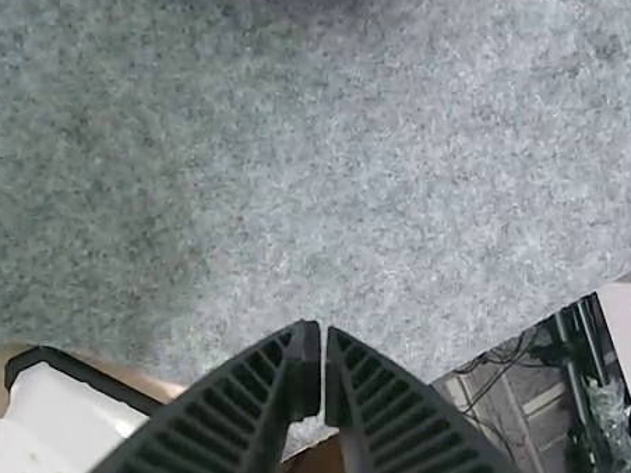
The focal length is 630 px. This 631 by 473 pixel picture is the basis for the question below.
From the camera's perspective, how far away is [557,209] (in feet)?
0.904

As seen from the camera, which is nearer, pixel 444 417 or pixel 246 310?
pixel 444 417

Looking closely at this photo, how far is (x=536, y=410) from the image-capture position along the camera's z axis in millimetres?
1180

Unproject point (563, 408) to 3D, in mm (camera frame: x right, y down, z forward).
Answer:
(481, 334, 1192)

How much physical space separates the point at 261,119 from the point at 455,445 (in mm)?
168

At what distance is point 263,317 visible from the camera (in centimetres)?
25.2

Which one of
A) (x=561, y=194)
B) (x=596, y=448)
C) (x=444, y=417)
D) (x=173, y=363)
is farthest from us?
(x=596, y=448)

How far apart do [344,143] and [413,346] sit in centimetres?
9.3

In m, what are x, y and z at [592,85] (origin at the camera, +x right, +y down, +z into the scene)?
(0.122, -0.066, 0.269)

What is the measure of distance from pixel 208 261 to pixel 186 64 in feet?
0.237

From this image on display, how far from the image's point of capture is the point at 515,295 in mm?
278

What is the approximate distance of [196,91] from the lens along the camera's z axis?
0.760ft

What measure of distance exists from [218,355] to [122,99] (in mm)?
102

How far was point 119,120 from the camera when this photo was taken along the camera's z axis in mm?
228

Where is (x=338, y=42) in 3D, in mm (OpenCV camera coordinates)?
(9, -74, 241)

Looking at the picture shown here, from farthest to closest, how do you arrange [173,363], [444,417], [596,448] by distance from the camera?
[596,448] > [173,363] > [444,417]

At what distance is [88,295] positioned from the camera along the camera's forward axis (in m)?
0.234

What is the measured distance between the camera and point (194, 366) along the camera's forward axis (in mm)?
248

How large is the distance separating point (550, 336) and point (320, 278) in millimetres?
1013

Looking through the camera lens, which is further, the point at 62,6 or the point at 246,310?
the point at 246,310

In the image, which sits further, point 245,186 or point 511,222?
point 511,222

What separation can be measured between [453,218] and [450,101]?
0.160 feet

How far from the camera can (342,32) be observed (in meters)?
0.240
